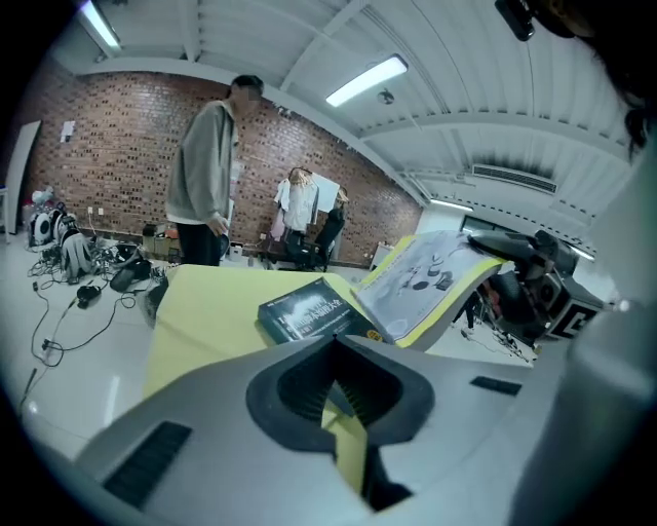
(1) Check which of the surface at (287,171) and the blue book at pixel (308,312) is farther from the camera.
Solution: the surface at (287,171)
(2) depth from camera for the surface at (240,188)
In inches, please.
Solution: 78.0 in
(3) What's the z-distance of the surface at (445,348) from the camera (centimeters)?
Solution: 162.9 cm
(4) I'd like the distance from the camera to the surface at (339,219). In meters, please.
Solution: 2.061 m
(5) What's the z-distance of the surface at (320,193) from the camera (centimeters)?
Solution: 227.0 cm
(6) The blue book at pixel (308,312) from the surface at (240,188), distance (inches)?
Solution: 95.1 in
